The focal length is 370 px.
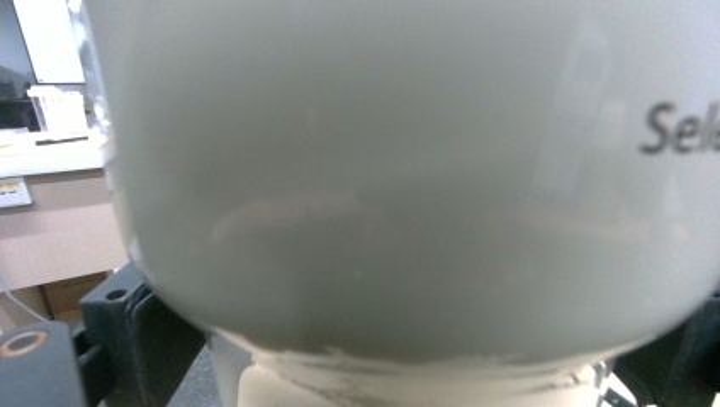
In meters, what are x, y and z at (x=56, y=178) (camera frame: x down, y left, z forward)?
(-0.069, 0.879, 1.064)

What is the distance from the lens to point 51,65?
10.694 ft

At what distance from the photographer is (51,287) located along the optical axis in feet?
4.458

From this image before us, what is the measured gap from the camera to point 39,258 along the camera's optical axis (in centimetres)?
111.1

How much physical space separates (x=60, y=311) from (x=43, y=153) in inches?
28.56

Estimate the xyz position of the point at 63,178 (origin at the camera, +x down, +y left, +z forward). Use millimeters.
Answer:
(-69, 866, 1072)

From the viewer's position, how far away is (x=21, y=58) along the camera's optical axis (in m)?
3.171

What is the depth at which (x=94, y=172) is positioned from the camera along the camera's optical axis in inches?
43.29

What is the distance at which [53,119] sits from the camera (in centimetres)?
121.4

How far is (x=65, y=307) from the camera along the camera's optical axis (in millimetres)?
1417

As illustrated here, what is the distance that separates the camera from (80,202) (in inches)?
43.71

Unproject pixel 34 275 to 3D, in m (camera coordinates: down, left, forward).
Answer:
(0.225, 0.993, 1.120)

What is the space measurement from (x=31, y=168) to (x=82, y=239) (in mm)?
254

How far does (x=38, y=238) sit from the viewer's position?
3.583ft
